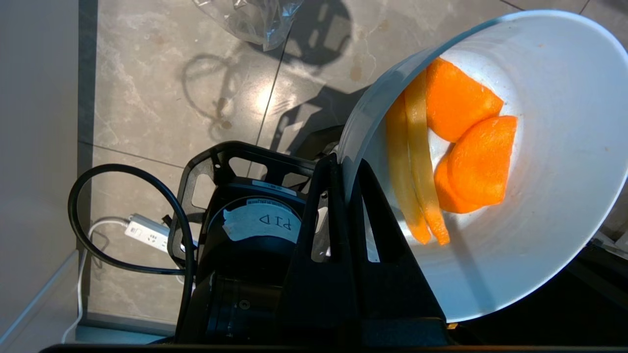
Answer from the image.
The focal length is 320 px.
The camera is separated from point x=57, y=42 by 512 millimeters.
The liner at pixel x=255, y=20 appears at a camera distance of 660 millimeters.
Seen from the camera, point x=134, y=318 lies at a depth of 1086 millimeters.
